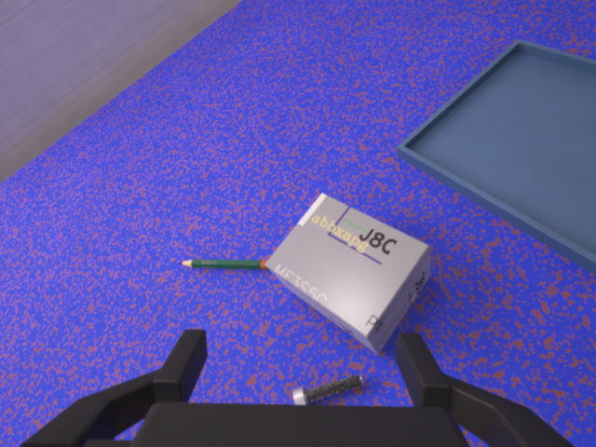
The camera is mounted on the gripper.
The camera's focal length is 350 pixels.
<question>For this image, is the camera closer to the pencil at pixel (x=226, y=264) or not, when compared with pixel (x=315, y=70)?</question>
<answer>Yep</answer>
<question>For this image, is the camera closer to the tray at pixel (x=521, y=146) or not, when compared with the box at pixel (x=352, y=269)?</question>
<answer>Nope</answer>
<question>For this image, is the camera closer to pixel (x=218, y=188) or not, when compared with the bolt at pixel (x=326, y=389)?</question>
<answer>Nope</answer>
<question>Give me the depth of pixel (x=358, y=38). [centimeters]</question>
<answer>40.1</answer>
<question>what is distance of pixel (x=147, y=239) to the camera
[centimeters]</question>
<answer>34.5</answer>
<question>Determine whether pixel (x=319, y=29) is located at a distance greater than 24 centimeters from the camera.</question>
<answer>Yep</answer>
